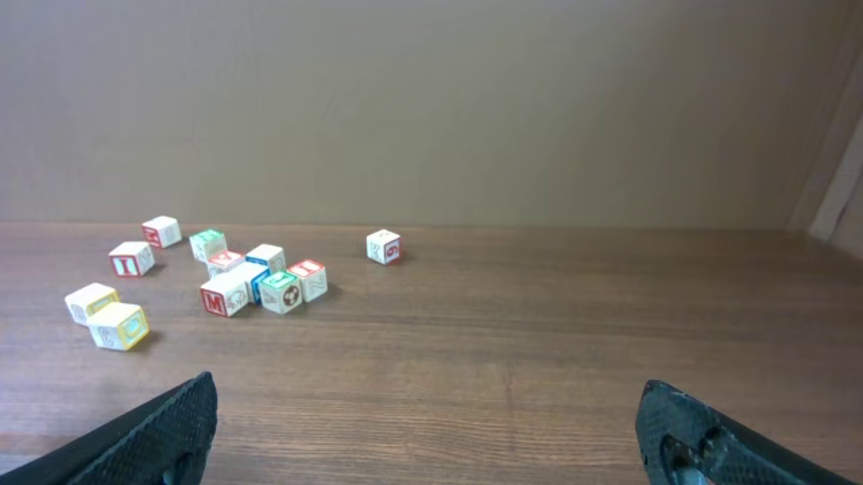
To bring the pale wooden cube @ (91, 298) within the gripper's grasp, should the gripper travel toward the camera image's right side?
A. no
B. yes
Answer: A
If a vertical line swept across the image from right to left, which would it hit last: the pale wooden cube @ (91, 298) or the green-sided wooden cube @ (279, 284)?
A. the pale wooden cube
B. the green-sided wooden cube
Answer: A
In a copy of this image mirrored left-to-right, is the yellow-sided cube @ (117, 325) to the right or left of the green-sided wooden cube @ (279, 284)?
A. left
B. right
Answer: B
